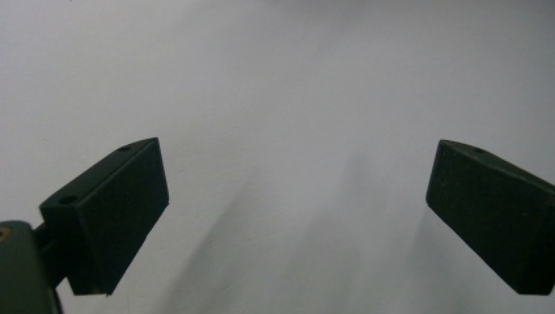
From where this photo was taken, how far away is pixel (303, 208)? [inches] Along the camera's viewing axis, pixel (303, 208) is 5.1 in out.
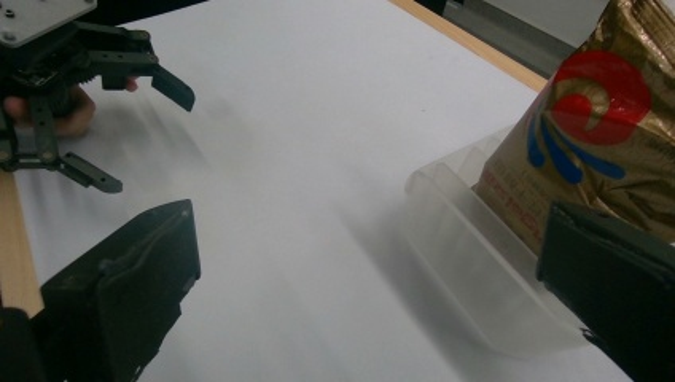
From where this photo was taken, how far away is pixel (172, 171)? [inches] Along the camera's viewing axis, pixel (172, 171) is 12.6 in out.
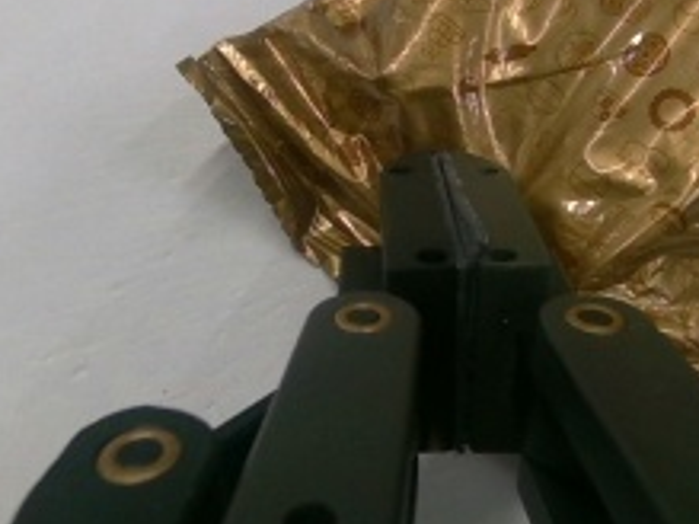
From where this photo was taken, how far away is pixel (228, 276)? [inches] Along the camera's viewing axis, pixel (228, 276) is 4.5 in out.
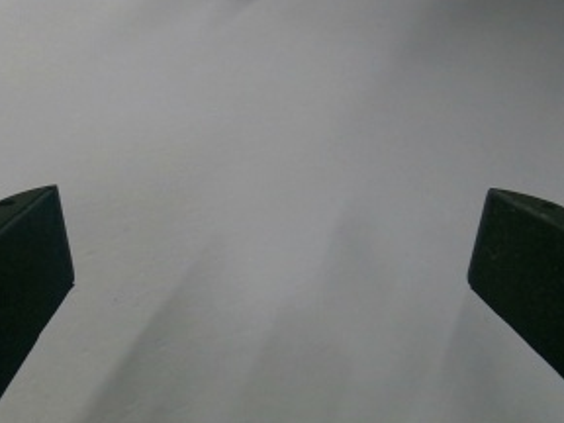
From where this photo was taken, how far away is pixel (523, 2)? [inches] Along the camera's viewing axis, pixel (523, 2) is 9.2 in out.
